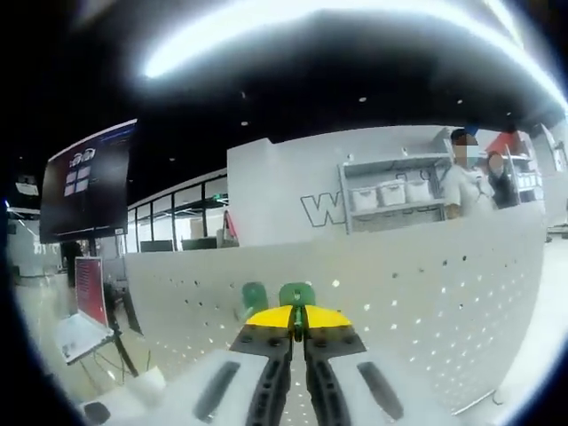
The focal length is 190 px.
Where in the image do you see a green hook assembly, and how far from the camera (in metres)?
(296, 295), 0.120 metres

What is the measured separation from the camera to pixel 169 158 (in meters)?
2.916

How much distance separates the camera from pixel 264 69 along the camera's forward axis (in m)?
1.574

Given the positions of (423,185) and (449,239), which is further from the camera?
(423,185)

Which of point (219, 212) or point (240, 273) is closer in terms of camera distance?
point (240, 273)

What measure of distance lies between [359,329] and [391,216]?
256.5 centimetres

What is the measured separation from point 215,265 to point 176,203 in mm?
4872

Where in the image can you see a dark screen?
[83, 182]

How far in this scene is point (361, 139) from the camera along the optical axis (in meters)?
2.555

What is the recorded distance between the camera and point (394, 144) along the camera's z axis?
241.8cm

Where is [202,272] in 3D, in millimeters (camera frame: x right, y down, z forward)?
(-101, 59, 180)

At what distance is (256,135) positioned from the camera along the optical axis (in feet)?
9.201

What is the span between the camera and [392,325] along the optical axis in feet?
0.444

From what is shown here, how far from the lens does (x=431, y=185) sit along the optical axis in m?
2.217

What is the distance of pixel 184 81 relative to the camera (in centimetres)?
141.8

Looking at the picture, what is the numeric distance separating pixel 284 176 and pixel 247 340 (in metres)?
2.842

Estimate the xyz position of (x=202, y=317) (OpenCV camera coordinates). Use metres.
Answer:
(-0.111, 0.118, 0.180)

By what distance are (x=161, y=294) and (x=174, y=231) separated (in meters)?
4.708
